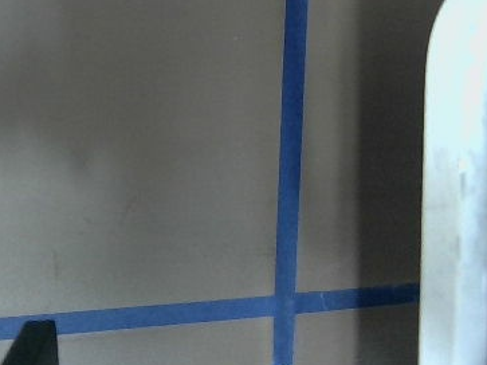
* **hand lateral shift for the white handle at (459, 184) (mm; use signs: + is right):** +47
